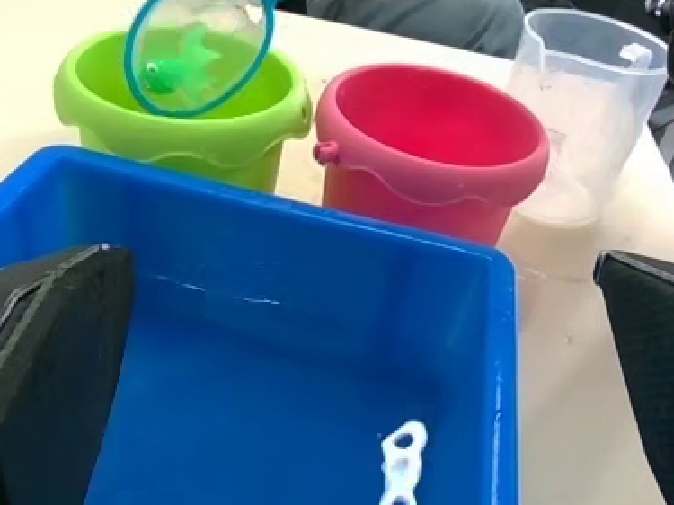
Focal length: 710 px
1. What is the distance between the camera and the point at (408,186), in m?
I'd say 0.294 m.
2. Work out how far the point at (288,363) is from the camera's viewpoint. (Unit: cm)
It's roughly 30.2 cm from the lens.
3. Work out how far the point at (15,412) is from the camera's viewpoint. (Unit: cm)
Depth: 6.1 cm.
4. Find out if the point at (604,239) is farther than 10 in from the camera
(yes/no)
Yes
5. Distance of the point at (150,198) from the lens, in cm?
I'd say 28.5 cm.
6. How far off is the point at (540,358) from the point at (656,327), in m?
Around 0.277 m, point to point.
